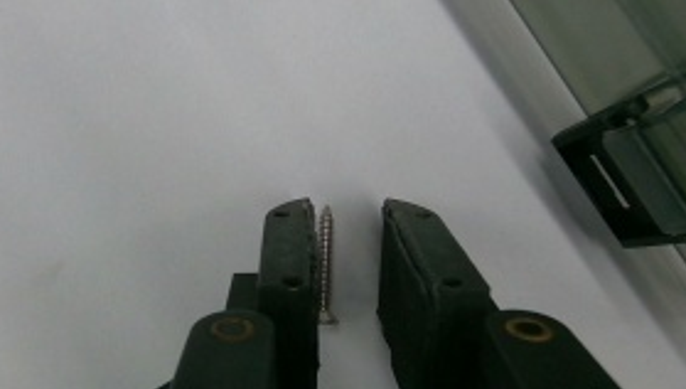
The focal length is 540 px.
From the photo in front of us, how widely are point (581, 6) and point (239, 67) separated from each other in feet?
0.22

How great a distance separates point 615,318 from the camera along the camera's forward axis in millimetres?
116

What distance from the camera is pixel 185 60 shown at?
0.12 meters

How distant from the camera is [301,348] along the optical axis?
0.248 ft

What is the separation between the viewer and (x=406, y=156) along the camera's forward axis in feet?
0.38

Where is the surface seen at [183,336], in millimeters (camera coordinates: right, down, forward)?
(-34, 30, 110)

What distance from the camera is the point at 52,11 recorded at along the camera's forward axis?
0.11 metres

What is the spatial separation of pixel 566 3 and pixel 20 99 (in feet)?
0.37

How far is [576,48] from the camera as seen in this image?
10.5 cm

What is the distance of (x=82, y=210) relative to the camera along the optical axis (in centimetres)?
11.1

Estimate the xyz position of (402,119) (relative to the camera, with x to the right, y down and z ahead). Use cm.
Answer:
(1.2, -1.6, 11.7)

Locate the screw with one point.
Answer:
(325, 264)

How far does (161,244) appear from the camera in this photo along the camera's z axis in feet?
0.36

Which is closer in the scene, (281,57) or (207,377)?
(207,377)

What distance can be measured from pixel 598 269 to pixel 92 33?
12.1 centimetres

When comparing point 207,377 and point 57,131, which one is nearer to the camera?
point 207,377

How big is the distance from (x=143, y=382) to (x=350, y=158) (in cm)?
6.5
